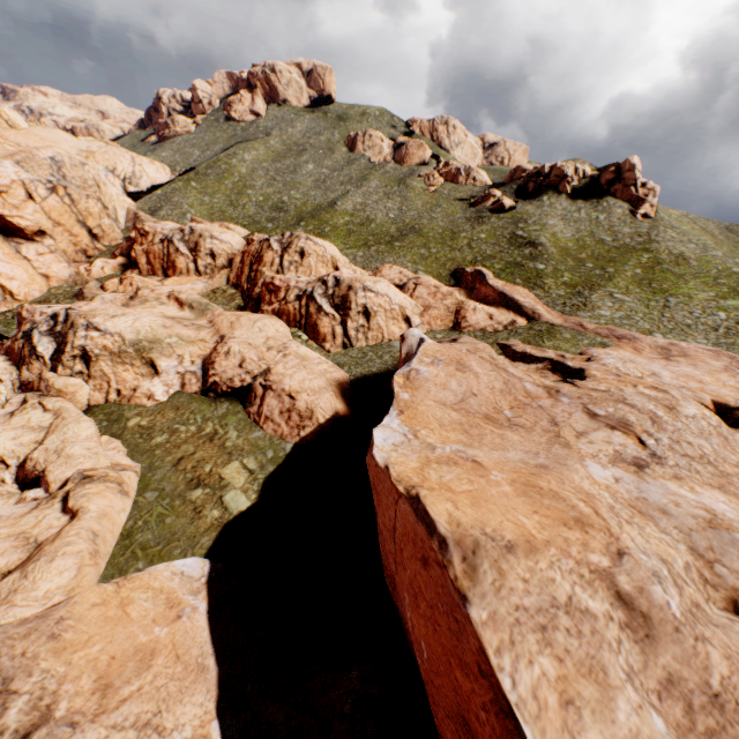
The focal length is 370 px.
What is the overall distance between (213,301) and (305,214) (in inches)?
1399

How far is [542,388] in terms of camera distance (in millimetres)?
23500

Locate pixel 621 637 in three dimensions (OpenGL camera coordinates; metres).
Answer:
(7.02, -7.47, -10.28)

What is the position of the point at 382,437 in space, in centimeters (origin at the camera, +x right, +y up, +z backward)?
(64, -326, -1783)

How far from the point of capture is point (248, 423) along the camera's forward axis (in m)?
30.5

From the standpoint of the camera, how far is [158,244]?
56406 millimetres

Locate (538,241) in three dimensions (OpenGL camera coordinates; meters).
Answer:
(26.37, 19.89, -57.59)

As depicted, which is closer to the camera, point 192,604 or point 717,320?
point 192,604

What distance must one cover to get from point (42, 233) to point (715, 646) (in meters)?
78.6

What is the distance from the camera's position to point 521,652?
920 cm

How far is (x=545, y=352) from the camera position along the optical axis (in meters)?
32.8

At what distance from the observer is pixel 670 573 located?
12023 mm

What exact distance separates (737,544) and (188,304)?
163ft

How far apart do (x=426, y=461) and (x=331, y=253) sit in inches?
1620

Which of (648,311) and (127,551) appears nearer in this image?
(127,551)

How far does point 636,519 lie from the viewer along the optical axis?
47.3 feet

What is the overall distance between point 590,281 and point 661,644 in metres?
46.7

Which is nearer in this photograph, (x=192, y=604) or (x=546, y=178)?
(x=192, y=604)

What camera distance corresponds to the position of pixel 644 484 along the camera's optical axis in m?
16.5

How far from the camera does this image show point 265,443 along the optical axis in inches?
1117

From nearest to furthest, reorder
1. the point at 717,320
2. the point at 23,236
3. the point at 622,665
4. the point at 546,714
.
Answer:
the point at 546,714 < the point at 622,665 < the point at 717,320 < the point at 23,236

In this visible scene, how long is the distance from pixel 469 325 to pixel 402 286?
1140cm

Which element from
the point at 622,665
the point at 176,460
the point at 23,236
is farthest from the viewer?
the point at 23,236
